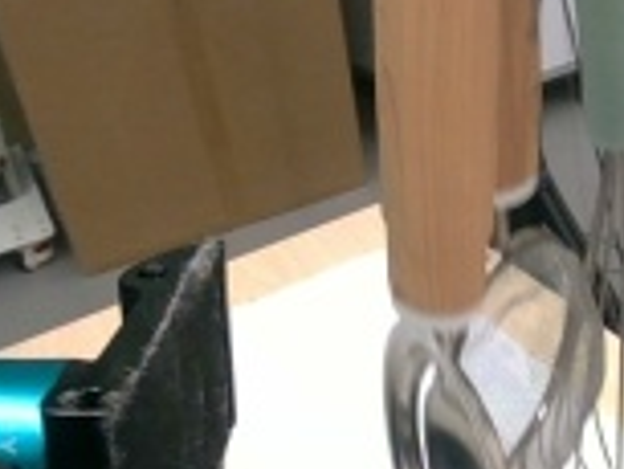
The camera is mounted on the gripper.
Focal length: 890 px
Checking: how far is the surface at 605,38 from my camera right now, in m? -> roughly 0.196 metres
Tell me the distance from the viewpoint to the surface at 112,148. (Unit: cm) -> roughly 200.7 centimetres
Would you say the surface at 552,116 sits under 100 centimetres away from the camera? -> no
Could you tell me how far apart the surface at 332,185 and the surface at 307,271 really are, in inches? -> roughly 59.2 inches
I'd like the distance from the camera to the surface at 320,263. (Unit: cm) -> roughly 76.9 centimetres
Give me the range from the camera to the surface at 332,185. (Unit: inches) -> roughly 88.7 inches
